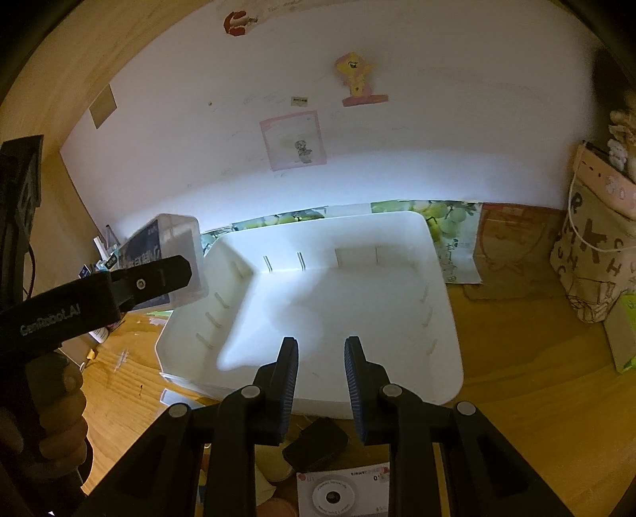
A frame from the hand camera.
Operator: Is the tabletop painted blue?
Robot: No, it's wood-coloured
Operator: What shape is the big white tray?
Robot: Rectangular with rounded corners
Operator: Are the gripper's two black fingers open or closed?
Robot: Open
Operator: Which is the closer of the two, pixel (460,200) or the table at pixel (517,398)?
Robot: the table at pixel (517,398)
